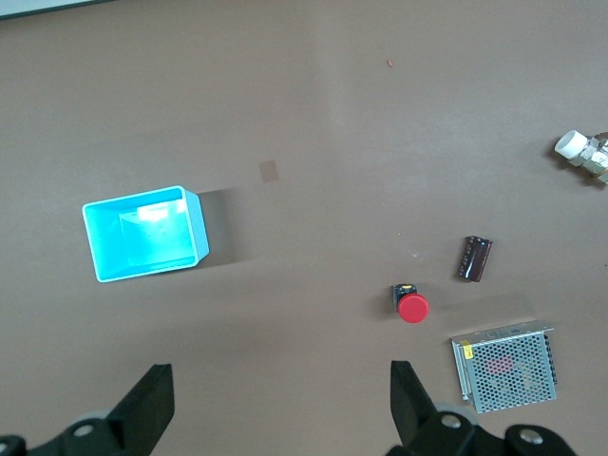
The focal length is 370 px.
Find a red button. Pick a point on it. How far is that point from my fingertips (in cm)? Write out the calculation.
Where the fingertips would meet: at (283, 371), depth ~ 16.4 cm
Red button: at (412, 308), depth ~ 46.6 cm
Ahead = object depth - fingertip depth = 46.6 - 16.4 = 30.2 cm
Right of the fingertips ~ 14.4 cm
Down from the fingertips ~ 3.4 cm
Total distance = sqrt(ahead**2 + right**2 + down**2) = sqrt(30.2**2 + 14.4**2 + 3.4**2) = 33.6 cm
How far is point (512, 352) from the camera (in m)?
0.499
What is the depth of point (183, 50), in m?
0.538
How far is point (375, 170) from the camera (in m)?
0.531
